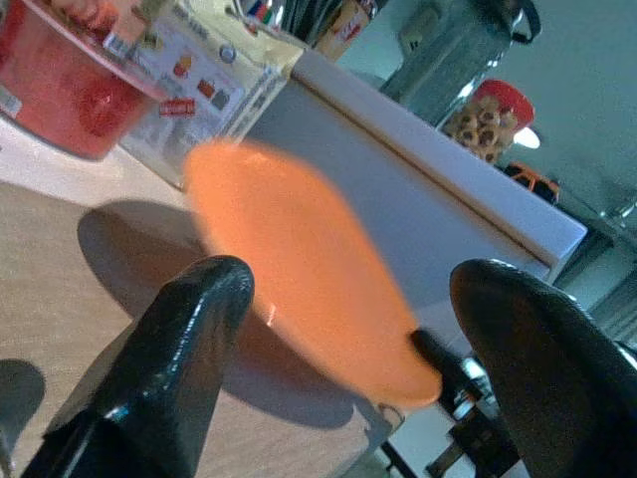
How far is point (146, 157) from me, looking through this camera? 45.3cm.
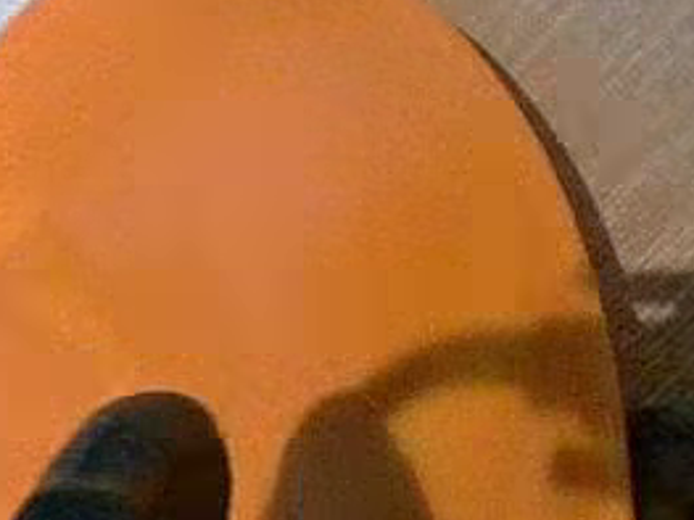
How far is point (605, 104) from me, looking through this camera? 13.1cm.
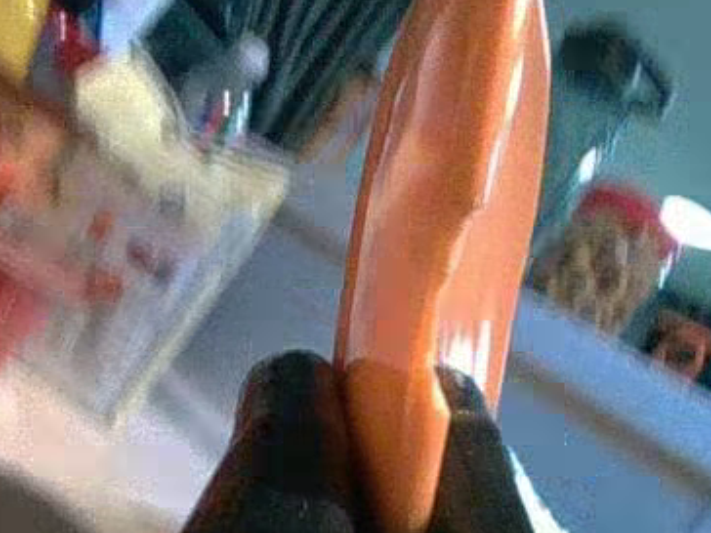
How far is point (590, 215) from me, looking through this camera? 77.3cm.
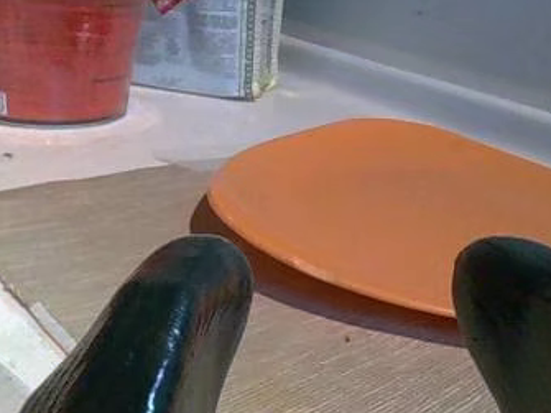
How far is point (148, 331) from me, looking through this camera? 7.1cm.
